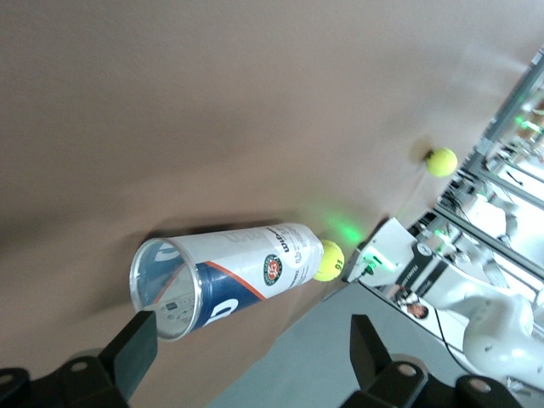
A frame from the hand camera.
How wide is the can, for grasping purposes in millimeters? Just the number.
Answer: 70
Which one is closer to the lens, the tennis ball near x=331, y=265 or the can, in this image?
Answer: can
